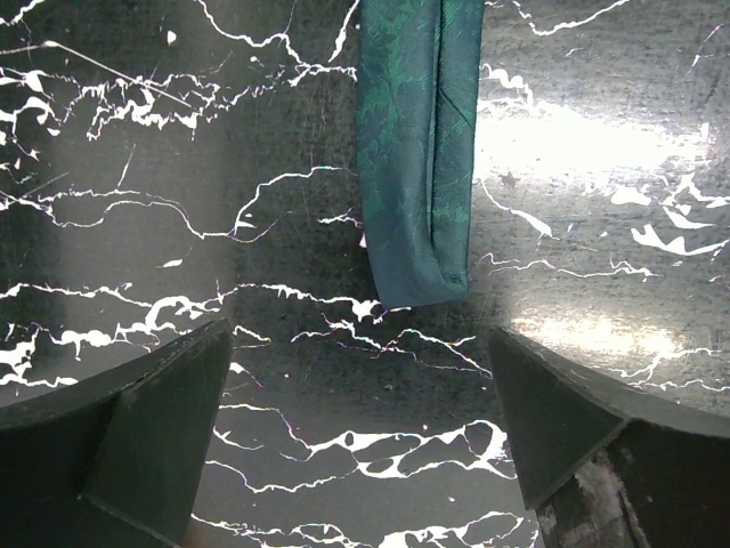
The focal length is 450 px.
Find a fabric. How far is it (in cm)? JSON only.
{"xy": [419, 45], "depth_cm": 16.6}
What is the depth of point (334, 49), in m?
0.188
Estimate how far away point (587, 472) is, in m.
0.087
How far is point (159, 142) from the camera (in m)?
0.206
